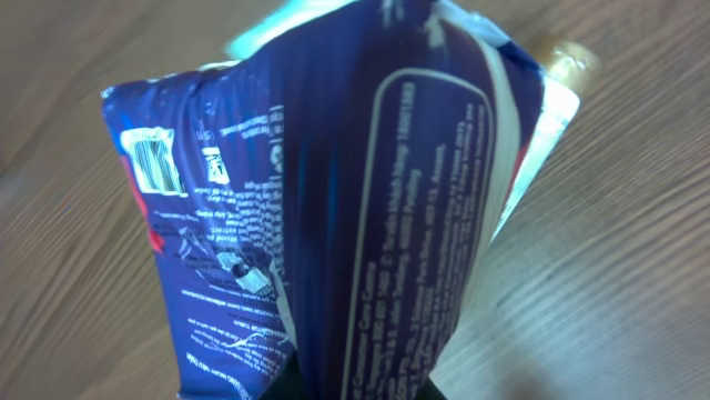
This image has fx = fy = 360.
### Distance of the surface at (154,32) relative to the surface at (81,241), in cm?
21.3 centimeters.

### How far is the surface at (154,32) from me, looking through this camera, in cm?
29.8 centimeters.

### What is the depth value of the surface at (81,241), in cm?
34.9 centimeters.

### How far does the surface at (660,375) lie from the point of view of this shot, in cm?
29.2 centimeters.

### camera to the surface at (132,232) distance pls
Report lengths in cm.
33.9 centimeters.

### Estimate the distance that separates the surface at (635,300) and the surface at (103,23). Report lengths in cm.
49.3 centimeters.

